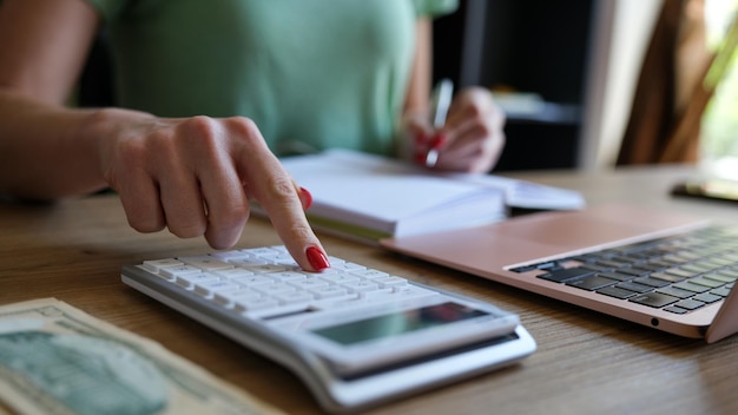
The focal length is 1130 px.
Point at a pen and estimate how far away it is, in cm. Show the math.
Location: (439, 116)
Opposite edges: (430, 166), (446, 78)
Apparent span = sqrt((446 - 430)**2 + (166 - 78)**2) = 89 px
Real span ~ 10.5 cm
Depth = focal length * real span / apparent span = 1130 * 10.5 / 89 = 133.3 cm
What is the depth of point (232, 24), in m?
1.164
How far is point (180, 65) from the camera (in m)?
1.187
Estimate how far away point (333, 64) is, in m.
1.301
